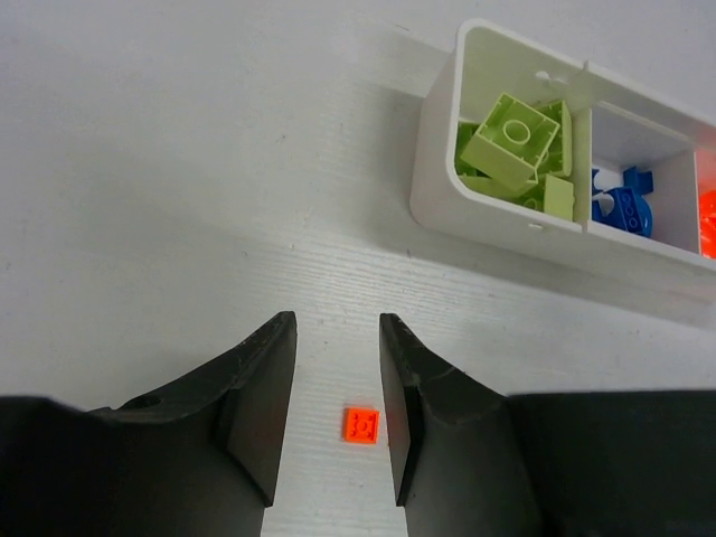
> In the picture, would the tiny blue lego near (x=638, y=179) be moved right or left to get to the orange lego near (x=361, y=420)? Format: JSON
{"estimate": "left"}
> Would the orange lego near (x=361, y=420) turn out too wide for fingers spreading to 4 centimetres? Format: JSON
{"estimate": false}
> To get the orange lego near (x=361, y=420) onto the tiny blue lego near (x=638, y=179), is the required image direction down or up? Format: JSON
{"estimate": "up"}
